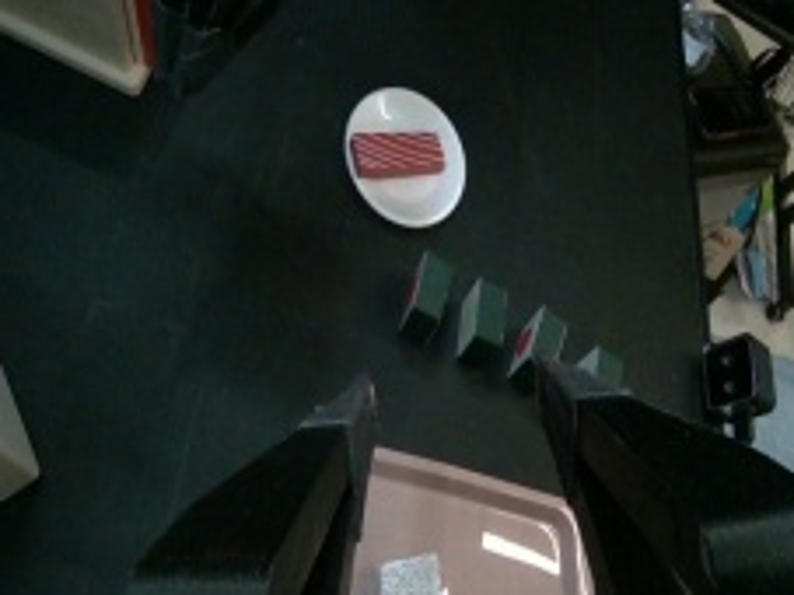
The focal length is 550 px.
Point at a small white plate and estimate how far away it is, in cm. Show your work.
Position in the image: (431, 201)
Edges: (365, 197), (447, 116)
Size in pixels = √((447 - 365)² + (197 - 116)²) = 115 px
Actual size ≈ 8.8 cm
Depth = focal length × actual size / size in pixels = 550 × 8.8 / 115 = 42.1 cm
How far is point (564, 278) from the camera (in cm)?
43.6
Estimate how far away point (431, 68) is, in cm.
45.7
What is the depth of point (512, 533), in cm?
37.3
